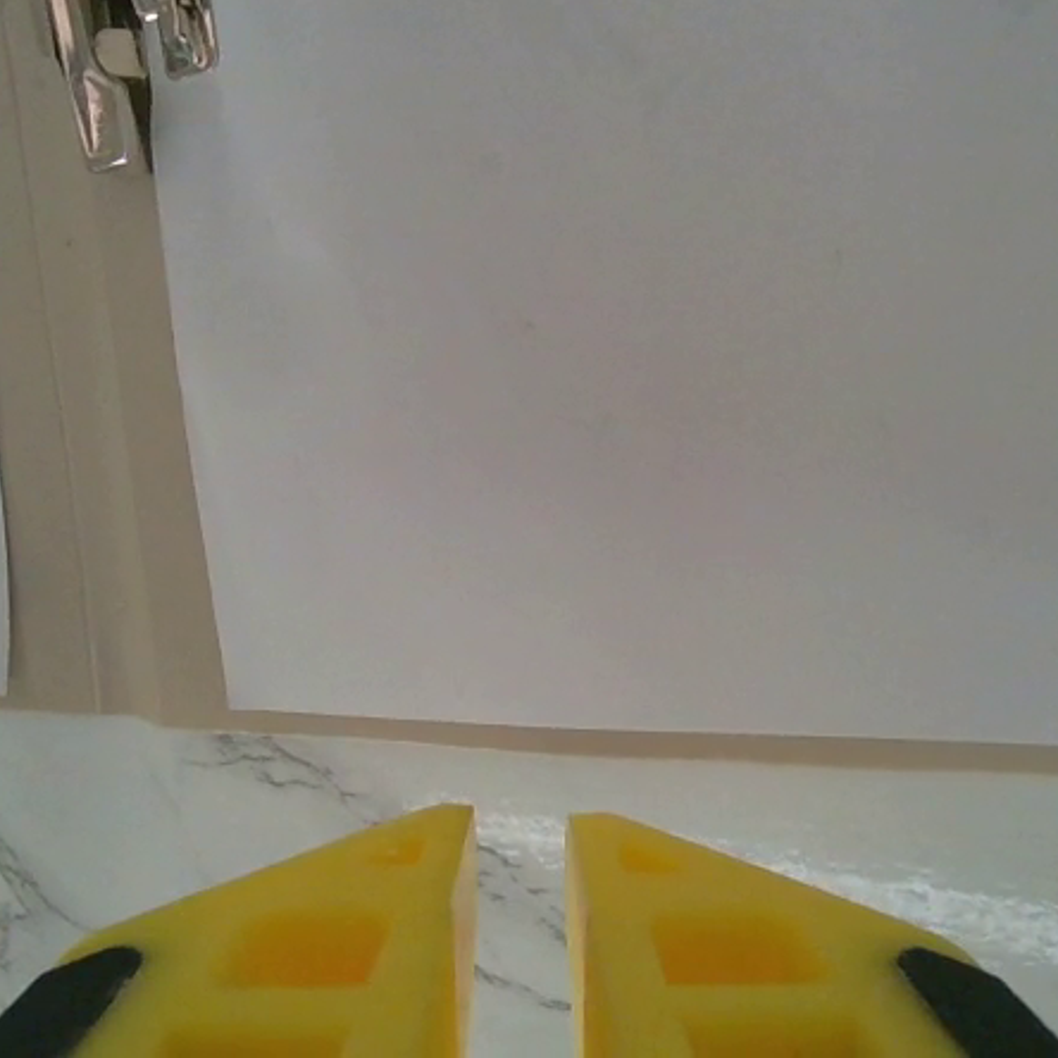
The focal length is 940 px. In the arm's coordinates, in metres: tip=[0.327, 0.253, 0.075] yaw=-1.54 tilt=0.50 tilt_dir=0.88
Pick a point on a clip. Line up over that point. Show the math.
Clip: at (122, 34)
Where the gripper would land: (668, 683)
Offset right in the picture ≈ -0.100 m
Offset up in the picture ≈ 0.110 m
Picture right, in the arm's axes = (cos(yaw), sin(yaw)) = (cos(-1.54), sin(-1.54)) = (0.031, -1.000)
Picture up, in the arm's axes = (-sin(yaw), cos(yaw)) = (1.000, 0.031)
Move = offset right × picture right + offset up × picture up = -0.100 × (0.031, -1.000) + 0.110 × (1.000, 0.031) = (0.107, 0.103) m
New position = tip + move = (0.327, 0.253) + (0.107, 0.103) = (0.434, 0.356) m
Distance to move = √(0.107² + 0.103²) = 0.149 m
Lined up before moving (within 0.02 m)? 0.149 ≥ 0.02, so no
